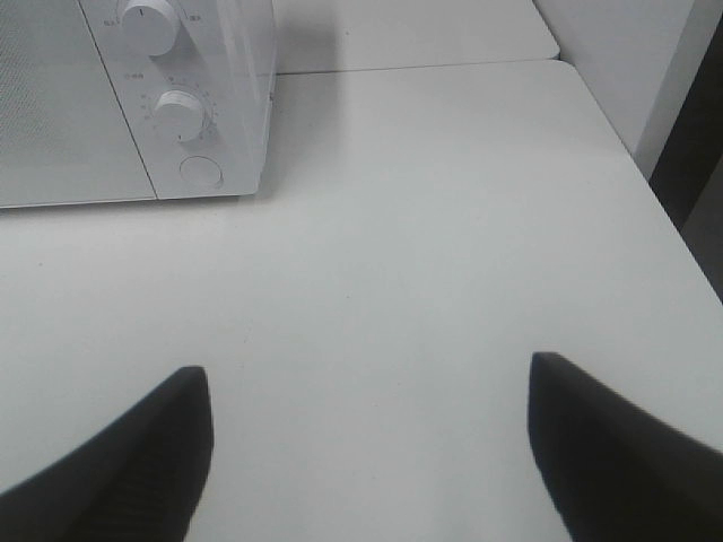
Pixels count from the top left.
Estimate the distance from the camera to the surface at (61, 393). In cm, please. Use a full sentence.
The camera sees the surface at (61, 393) at a depth of 40.3 centimeters.

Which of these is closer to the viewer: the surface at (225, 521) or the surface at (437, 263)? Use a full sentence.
Comparing the surface at (225, 521) with the surface at (437, 263), the nearer to the camera is the surface at (225, 521).

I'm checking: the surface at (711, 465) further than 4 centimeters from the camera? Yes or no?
yes

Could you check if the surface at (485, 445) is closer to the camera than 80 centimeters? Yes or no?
yes

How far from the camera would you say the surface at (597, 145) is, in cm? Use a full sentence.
The surface at (597, 145) sits 58.2 centimeters from the camera.

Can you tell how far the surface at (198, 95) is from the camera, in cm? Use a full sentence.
From the look of it, the surface at (198, 95) is 43.7 centimeters from the camera.

